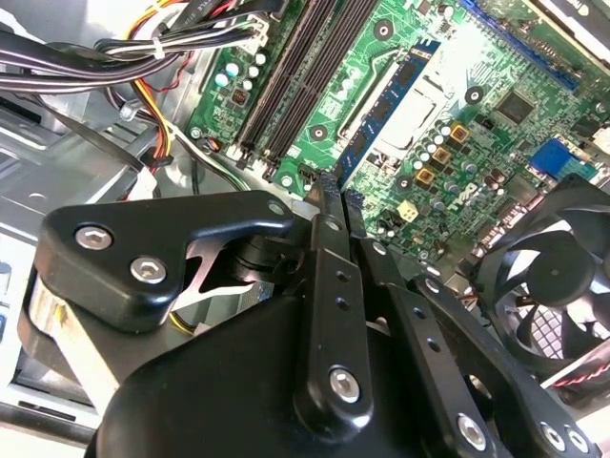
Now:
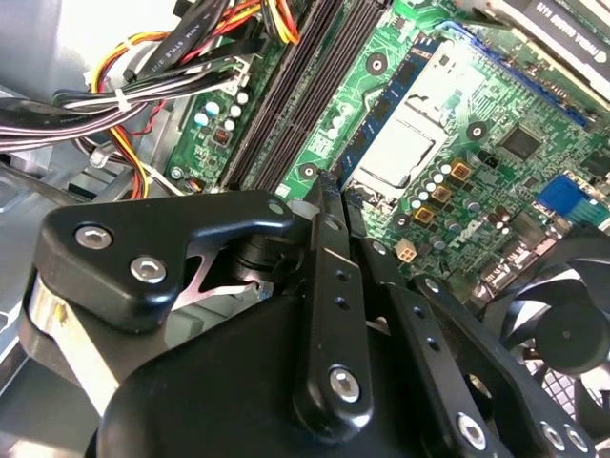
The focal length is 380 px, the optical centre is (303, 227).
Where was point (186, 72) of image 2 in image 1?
[215, 25]
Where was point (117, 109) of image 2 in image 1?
[153, 57]
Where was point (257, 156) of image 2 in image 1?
[271, 117]
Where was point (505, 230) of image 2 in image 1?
[500, 191]
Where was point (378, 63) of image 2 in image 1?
[385, 29]
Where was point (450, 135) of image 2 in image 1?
[450, 98]
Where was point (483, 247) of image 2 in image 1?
[480, 210]
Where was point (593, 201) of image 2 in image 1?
[582, 162]
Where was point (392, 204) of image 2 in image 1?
[395, 165]
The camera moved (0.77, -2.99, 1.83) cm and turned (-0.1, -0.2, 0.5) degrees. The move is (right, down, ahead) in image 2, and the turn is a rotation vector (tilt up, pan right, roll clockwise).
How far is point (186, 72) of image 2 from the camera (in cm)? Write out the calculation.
Same point in image 1: (215, 25)
Lens distortion: small
With the camera's turn undone = (215, 25) rotated by (0.1, 0.2, -0.5) degrees = (215, 25)
Shift in y = 25 - 72 = -47 px
Pixels from centre = 25 - 227 = -202 px
Depth = (focal length * move down - pixels from centre * move ahead) / shift = (380 * (-2.99) - (-202) * 1.83) / (-47) = (-1136.2 - (-369.66)) / (-47) = -766.54 / (-47) = 16.3 cm
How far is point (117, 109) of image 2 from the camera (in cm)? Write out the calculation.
Same point in image 1: (153, 57)
Lens distortion: small
With the camera's turn undone = (153, 57) rotated by (0.1, 0.2, -0.5) degrees = (153, 58)
Shift in y = 58 - 109 = -51 px
Pixels from centre = 58 - 227 = -169 px
Depth = (focal length * move down - pixels from centre * move ahead) / shift = (380 * (-2.99) - (-169) * 1.83) / (-51) = (-1136.2 - (-309.27)) / (-51) = -826.93 / (-51) = 16.2 cm
